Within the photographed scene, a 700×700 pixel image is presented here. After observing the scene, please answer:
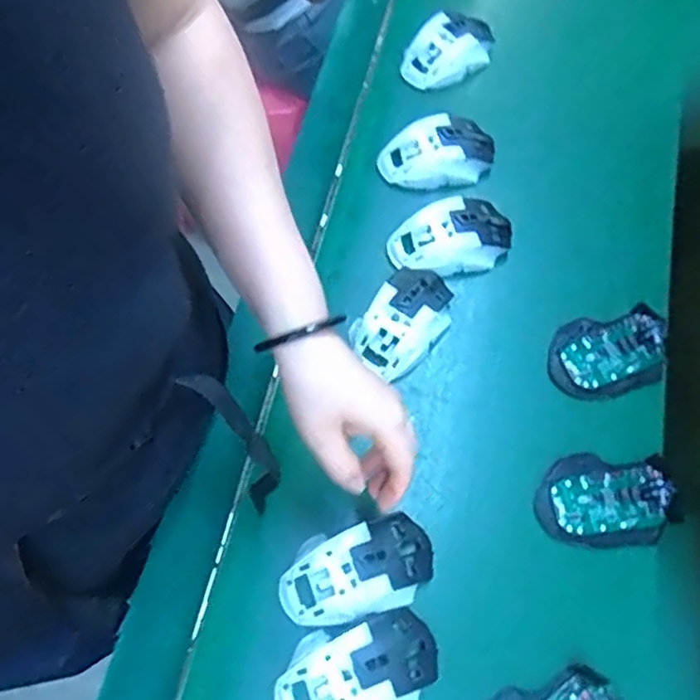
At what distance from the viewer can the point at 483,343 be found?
0.601 meters

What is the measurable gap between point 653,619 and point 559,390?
0.632 ft

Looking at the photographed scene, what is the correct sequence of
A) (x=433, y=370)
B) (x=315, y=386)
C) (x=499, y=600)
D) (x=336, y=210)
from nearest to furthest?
1. (x=315, y=386)
2. (x=499, y=600)
3. (x=433, y=370)
4. (x=336, y=210)

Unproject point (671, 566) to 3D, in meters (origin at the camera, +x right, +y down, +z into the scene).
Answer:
(0.253, 0.171, 0.525)

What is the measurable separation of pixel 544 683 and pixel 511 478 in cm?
15.2

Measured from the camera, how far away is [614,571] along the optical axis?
522mm

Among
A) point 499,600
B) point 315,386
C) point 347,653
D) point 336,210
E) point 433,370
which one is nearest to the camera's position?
point 315,386

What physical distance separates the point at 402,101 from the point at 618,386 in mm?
371

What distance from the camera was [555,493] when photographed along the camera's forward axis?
53.9cm

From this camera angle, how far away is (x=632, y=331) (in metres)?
0.602

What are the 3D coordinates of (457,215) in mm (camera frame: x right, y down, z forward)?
(98, -123, 611)

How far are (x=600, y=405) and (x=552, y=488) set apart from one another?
91 mm

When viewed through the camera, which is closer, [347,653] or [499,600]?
[347,653]

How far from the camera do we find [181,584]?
19.92 inches

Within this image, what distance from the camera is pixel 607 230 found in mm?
772

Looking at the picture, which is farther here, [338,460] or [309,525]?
[309,525]

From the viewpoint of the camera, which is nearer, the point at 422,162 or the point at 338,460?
the point at 338,460

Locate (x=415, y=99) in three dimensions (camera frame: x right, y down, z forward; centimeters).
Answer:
(7.1, -26.8, 71.5)

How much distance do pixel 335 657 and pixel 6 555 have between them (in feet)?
0.747

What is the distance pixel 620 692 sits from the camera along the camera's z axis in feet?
1.574

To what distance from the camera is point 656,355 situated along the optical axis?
1.940 ft

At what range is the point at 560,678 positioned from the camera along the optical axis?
484 mm

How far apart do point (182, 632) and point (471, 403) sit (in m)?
0.290
